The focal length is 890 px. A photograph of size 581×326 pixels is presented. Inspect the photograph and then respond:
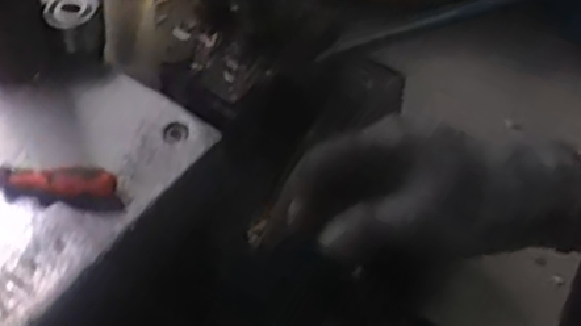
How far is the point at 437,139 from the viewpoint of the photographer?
0.46 m

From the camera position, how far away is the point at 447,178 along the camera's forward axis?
44.8cm

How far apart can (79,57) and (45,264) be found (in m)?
0.18

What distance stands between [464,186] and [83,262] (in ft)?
0.93

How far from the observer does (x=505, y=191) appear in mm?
447

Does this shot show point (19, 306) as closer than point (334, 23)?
Yes

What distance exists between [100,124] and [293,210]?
0.897 ft

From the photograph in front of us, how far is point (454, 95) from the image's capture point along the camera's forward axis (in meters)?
1.25

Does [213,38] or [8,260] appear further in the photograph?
[213,38]

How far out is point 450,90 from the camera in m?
1.24

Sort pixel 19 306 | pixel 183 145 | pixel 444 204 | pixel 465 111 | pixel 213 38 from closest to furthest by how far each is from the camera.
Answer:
pixel 444 204 → pixel 19 306 → pixel 183 145 → pixel 213 38 → pixel 465 111

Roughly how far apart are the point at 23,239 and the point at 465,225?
1.046 ft

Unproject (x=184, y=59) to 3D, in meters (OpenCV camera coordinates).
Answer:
(-0.098, -0.096, 0.831)

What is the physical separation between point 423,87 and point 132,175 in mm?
673

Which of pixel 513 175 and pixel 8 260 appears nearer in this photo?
pixel 513 175

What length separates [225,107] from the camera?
81.1 cm

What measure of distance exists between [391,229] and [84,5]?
0.35 metres

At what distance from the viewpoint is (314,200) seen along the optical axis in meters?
0.47

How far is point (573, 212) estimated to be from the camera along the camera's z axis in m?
0.45

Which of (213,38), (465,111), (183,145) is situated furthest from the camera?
(465,111)

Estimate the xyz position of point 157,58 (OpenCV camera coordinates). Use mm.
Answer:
(-119, -94, 800)

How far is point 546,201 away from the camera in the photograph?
447 millimetres

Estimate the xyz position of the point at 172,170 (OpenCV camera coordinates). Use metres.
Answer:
(-0.085, 0.005, 0.646)
